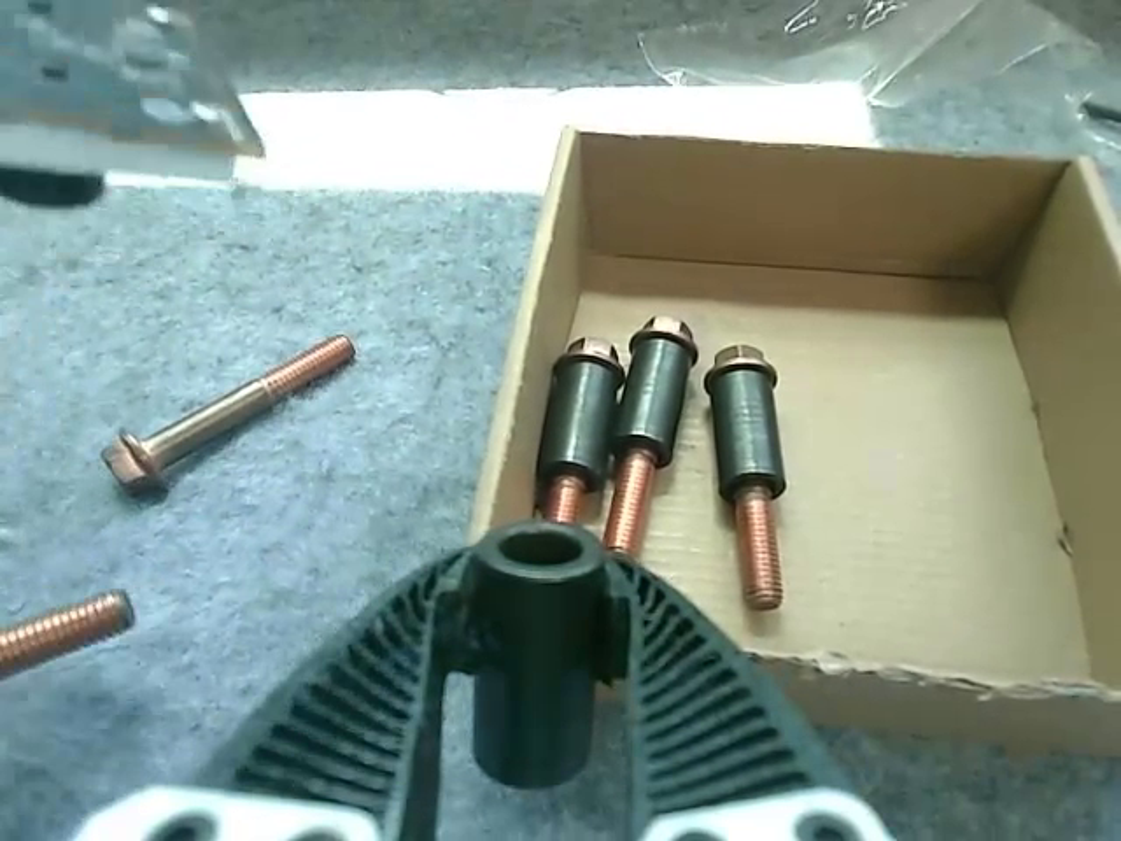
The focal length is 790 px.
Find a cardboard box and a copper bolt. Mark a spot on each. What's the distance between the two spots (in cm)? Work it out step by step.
Cardboard box: at (929, 296), depth: about 26.1 cm
Copper bolt: at (60, 631), depth: about 17.3 cm
Gap across the image: about 24.4 cm
Depth gap = 26.1 - 17.3 = 8.8 cm
Straight-line distance = sqrt(gap across the image^2 + depth gap^2) = sqrt(24.4^2 + 8.8^2) = 25.9 cm
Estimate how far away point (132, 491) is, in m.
0.22
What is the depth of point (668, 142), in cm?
23.5
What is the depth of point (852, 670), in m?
0.15
